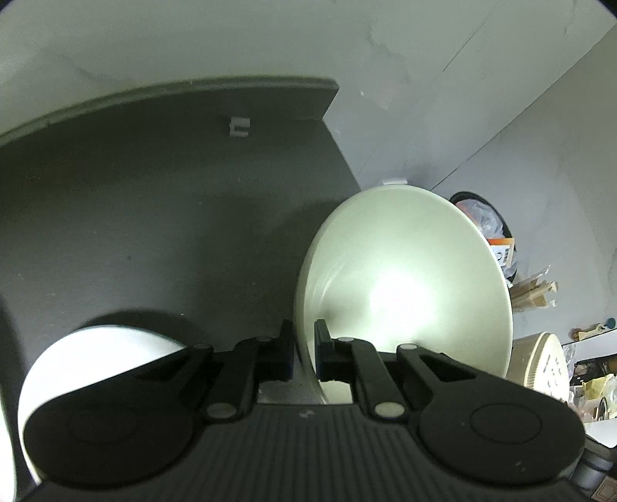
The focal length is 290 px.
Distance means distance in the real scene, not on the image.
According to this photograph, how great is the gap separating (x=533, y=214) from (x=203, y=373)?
2.490ft

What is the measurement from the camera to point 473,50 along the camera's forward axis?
0.267m

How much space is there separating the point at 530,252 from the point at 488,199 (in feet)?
0.605

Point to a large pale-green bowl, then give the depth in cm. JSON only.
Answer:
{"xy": [405, 277], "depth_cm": 20.5}

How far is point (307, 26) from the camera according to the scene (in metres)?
0.196

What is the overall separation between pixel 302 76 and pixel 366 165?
0.280 metres

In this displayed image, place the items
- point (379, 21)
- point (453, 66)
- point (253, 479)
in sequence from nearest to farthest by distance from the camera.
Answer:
point (253, 479)
point (379, 21)
point (453, 66)

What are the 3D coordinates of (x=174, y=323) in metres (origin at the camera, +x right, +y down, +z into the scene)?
(-0.095, 0.047, 0.184)

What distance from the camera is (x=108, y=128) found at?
19.1 cm

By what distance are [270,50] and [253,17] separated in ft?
0.142

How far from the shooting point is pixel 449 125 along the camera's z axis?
0.460 meters

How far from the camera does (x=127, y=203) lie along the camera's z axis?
0.656 feet

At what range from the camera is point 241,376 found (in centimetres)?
7.3

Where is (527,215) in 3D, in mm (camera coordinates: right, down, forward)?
(547, -102, 555)

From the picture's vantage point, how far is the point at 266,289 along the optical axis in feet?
0.714

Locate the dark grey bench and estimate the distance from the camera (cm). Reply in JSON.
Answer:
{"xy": [154, 212], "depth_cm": 20.6}

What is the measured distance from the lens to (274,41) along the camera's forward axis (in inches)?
7.95

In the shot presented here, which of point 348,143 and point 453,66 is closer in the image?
point 453,66

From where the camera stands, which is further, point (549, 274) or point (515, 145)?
point (515, 145)
